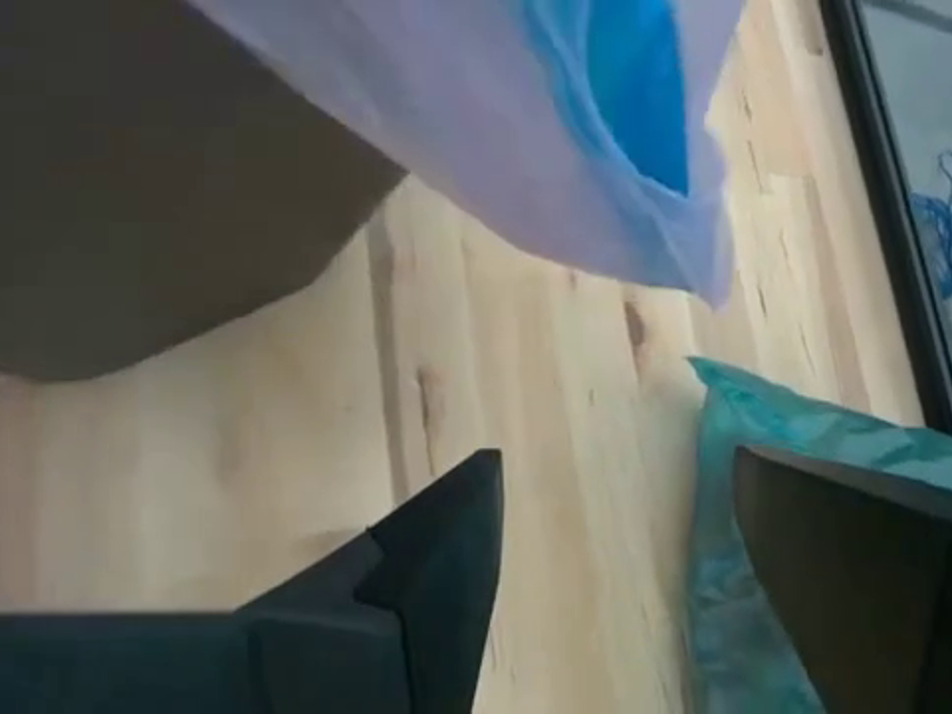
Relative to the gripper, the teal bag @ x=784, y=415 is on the right.
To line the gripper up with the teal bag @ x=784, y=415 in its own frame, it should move 9.7 centimetres right and 7.5 centimetres down.
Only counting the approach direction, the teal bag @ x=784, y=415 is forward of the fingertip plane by 17.9 centimetres.
